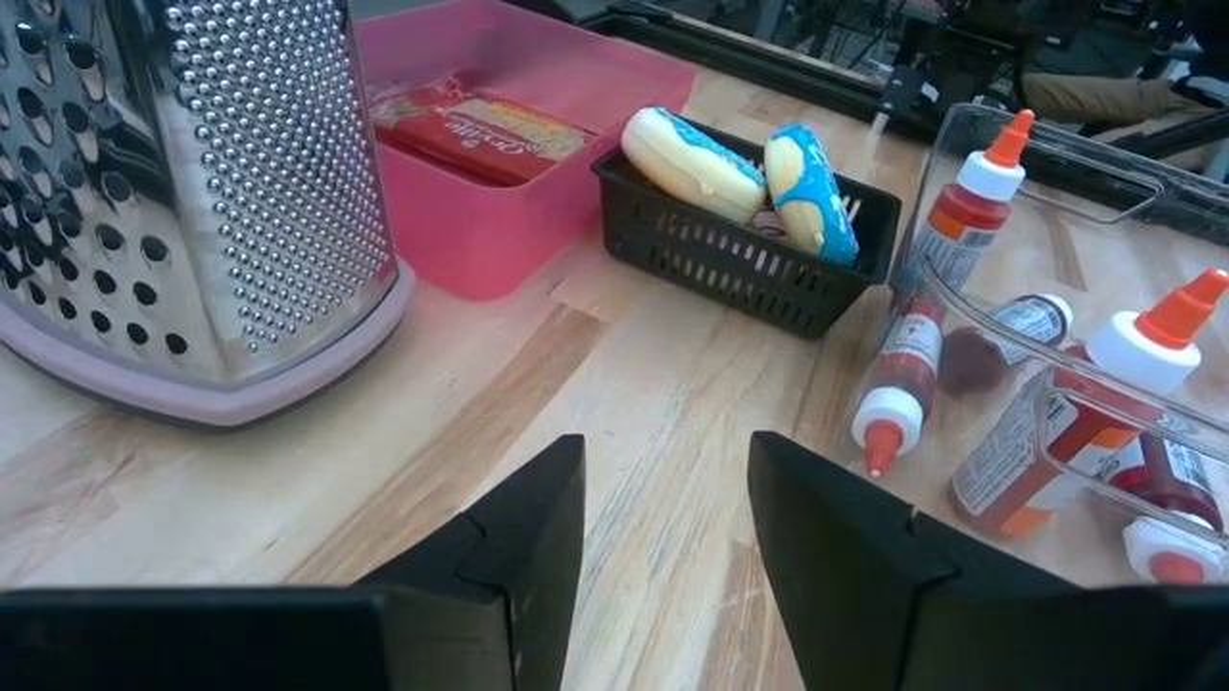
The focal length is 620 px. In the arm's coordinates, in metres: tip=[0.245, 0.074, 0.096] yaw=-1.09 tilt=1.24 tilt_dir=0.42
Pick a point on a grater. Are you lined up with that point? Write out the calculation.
Grater: at (191, 173)
Spot straight below the gripper: below the picture
Error right in the picture: about -0.128 m
Error up in the picture: about 0.089 m
Picture right, in the arm's axes = (cos(yaw), sin(yaw)) = (cos(-1.09), sin(-1.09)) = (0.462, -0.887)
Picture up, in the arm's axes = (-sin(yaw), cos(yaw)) = (0.887, 0.462)
Move = error right * picture right + error up * picture up = -0.128 * (0.462, -0.887) + 0.089 * (0.887, 0.462) = (0.020, 0.155) m
New position = tip + move = (0.245, 0.074) + (0.020, 0.155) = (0.265, 0.229) m
Distance to move = sqrt(0.020^2 + 0.155^2) = 0.156 m
Lined up (within 0.02 m)? 0.156 >= 0.02, so no
